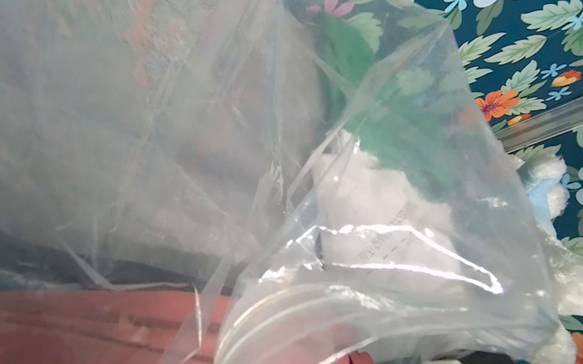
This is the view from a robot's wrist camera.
please estimate depth for the spot at pixel <529, 27>
Tell me briefly.
Answer: 0.571 m, roughly.
how far the spot at pixel <169, 44> from the spot at pixel <529, 27>
Tell me briefly.
Answer: Around 0.511 m, point to point.
Could you estimate how far the spot at pixel <4, 174> is from the camera? Tell me briefly.
Answer: That's 0.151 m.
